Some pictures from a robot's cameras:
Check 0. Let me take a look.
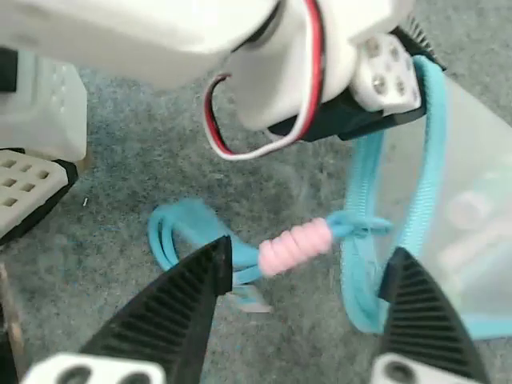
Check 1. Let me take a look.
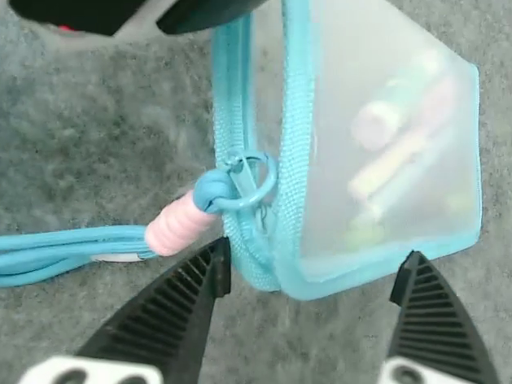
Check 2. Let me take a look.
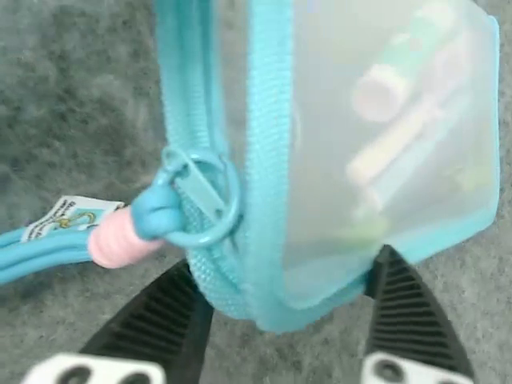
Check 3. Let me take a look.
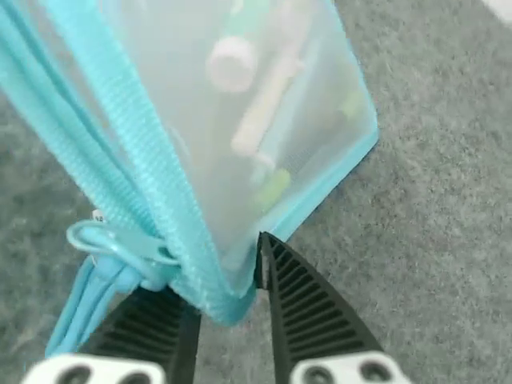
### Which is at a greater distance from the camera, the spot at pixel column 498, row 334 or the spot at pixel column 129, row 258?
the spot at pixel column 498, row 334

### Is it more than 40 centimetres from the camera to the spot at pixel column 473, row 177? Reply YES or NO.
NO

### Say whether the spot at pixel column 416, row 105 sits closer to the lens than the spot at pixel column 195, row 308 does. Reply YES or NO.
NO

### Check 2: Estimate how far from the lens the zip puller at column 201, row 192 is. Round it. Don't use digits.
ten centimetres

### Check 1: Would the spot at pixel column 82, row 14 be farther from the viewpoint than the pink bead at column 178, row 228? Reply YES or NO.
NO

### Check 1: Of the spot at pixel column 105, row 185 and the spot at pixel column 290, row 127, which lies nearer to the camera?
the spot at pixel column 290, row 127

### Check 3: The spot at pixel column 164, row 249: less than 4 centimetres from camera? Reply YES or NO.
NO

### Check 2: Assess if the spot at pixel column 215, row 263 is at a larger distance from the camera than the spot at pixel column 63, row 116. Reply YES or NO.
NO

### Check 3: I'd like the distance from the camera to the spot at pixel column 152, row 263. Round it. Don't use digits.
nine centimetres

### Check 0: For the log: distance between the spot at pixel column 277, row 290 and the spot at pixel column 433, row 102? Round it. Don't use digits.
fourteen centimetres

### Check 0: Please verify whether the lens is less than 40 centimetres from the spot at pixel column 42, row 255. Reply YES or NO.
YES

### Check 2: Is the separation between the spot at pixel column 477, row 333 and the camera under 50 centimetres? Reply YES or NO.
YES

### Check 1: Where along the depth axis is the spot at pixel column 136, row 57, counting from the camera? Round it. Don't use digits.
twenty centimetres

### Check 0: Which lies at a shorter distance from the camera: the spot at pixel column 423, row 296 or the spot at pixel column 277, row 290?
the spot at pixel column 423, row 296

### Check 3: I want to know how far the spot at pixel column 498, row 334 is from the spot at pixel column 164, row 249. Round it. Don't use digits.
twenty-five centimetres

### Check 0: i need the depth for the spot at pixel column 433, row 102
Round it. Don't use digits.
fifteen centimetres

